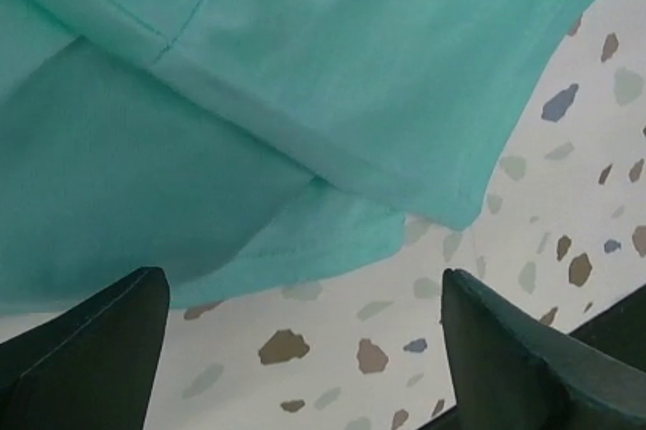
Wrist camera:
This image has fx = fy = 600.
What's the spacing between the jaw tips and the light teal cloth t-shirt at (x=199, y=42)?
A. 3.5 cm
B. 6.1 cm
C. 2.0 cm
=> B
